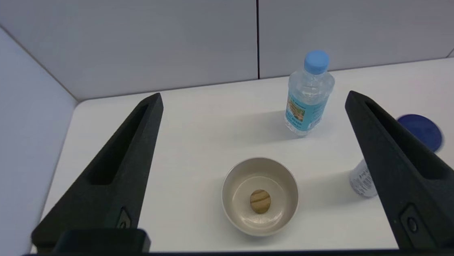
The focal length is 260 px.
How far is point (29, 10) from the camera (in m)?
0.402
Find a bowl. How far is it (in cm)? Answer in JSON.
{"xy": [282, 208], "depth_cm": 41.3}
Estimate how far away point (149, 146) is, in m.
0.102
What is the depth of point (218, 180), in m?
0.461
